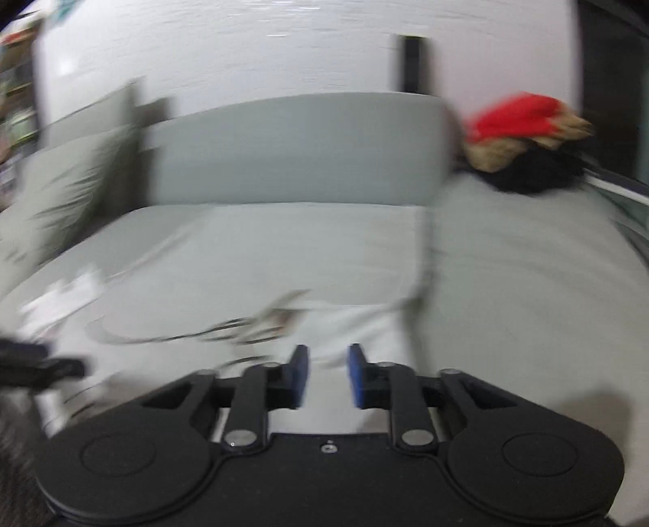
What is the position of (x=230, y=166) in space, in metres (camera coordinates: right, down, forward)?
(-0.234, -0.261, 0.633)

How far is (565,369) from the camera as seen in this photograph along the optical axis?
0.453 feet

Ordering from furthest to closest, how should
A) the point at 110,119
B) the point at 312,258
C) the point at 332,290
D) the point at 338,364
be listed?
the point at 110,119 → the point at 312,258 → the point at 332,290 → the point at 338,364

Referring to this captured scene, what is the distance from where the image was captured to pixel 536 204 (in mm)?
322

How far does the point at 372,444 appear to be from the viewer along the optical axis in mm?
56

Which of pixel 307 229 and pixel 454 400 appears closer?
pixel 454 400

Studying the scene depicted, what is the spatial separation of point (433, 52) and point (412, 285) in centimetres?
57.3

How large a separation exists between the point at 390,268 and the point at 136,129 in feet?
2.94

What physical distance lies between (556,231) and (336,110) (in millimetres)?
473

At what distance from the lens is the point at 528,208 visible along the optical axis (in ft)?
1.05

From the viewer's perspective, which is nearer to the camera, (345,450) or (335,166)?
(345,450)

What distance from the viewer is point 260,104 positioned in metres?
0.59

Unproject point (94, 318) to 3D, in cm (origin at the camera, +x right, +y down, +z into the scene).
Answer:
(-25.1, 4.0, 24.3)

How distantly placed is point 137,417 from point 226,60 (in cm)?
91.0

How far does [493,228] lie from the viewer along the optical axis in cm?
32.0

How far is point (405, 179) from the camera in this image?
1.759 feet

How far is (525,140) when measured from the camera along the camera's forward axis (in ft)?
1.20

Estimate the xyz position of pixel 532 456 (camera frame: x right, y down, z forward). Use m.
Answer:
(0.041, 0.036, 0.043)

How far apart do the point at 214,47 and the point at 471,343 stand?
939mm

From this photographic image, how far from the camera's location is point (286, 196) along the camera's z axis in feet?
2.00

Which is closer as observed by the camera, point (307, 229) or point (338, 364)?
point (338, 364)

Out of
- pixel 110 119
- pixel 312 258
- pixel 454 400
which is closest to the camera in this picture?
pixel 454 400

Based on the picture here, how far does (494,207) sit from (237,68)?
0.74 meters
